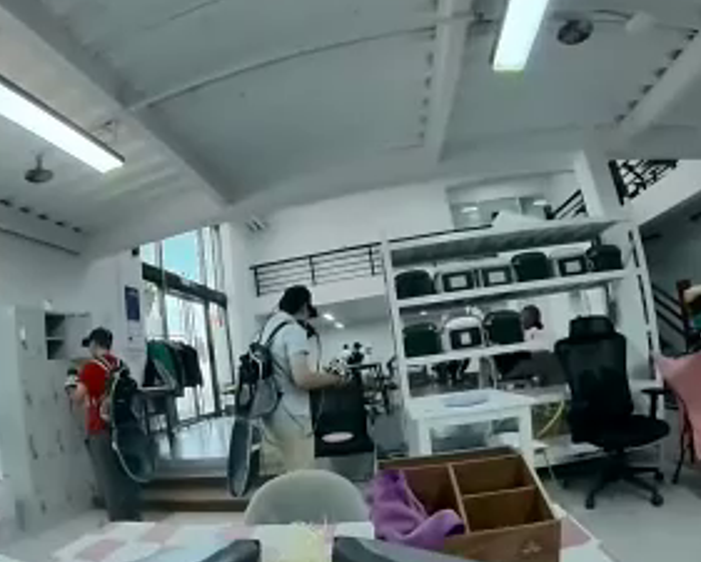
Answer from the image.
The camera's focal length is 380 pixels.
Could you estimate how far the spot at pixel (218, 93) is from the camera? 2342 millimetres
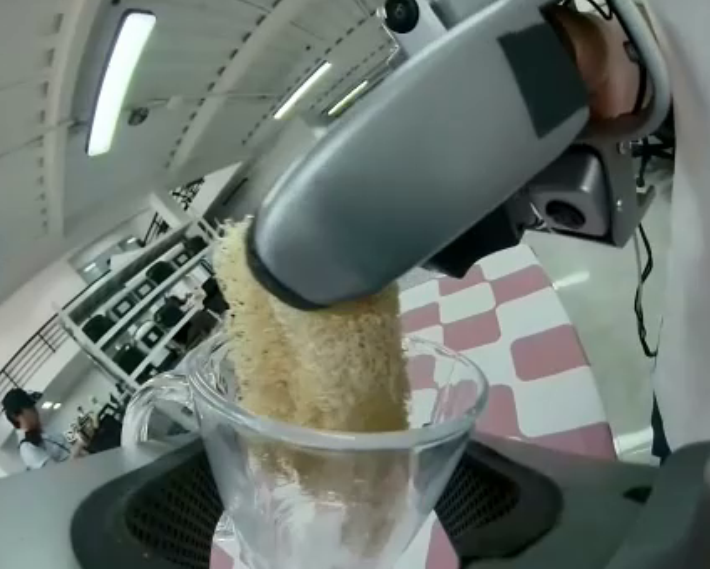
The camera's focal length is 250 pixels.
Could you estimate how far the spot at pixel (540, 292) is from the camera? 324 millimetres
